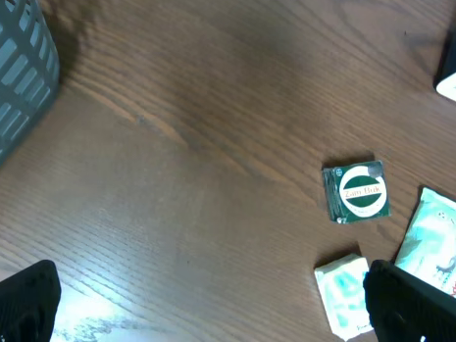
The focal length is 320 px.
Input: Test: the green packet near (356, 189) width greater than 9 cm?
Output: No
